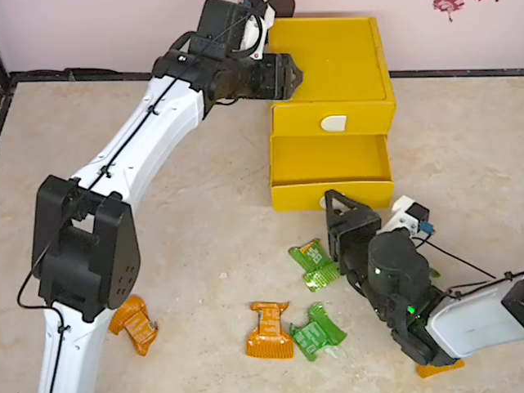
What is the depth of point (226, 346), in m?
0.880
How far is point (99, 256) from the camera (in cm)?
55.9
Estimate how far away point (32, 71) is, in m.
1.260
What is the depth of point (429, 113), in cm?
117.8
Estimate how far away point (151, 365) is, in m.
0.869
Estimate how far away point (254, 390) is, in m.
0.841
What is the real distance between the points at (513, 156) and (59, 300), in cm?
86.1
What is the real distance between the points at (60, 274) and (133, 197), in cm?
10.2
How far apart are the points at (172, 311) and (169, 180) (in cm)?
24.6
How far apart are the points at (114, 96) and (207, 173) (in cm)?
27.5
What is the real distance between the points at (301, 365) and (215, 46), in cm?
47.8
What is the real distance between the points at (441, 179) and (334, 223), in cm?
33.9
